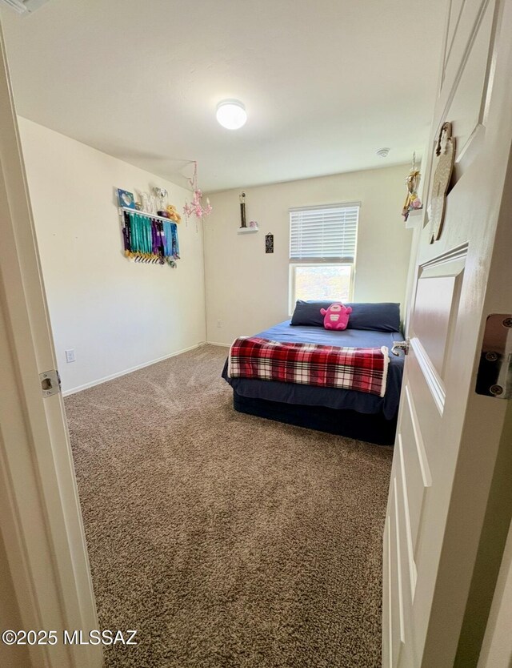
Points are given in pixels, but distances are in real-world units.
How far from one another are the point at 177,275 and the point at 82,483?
3039 mm

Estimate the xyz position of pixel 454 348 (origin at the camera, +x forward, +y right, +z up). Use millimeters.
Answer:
(412, 310, -23)

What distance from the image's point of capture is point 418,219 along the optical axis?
2.48m

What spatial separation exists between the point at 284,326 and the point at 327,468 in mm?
1954

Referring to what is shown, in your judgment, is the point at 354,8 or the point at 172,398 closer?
the point at 354,8

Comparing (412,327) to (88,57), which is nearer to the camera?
(412,327)

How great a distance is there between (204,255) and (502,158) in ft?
15.0

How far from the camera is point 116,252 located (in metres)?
3.15

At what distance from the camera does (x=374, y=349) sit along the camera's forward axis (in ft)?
6.72

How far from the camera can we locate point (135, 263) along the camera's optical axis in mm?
3393

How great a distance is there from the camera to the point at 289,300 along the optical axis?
4094 millimetres

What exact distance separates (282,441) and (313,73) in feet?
8.43

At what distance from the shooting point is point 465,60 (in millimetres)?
549

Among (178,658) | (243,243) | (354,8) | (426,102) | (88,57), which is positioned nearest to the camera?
(178,658)

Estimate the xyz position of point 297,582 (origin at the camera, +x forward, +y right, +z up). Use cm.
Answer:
(109, 17, -102)

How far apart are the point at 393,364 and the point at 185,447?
1608mm

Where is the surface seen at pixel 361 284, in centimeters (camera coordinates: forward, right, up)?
(363, 144, 68)

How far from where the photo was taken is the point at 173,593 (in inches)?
41.7

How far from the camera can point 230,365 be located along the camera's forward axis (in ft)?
7.45

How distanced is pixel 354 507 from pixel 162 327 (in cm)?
330

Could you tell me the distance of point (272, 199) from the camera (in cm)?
391

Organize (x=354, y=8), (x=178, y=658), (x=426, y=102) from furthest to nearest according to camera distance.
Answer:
1. (x=426, y=102)
2. (x=354, y=8)
3. (x=178, y=658)

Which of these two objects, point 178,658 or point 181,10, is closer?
point 178,658
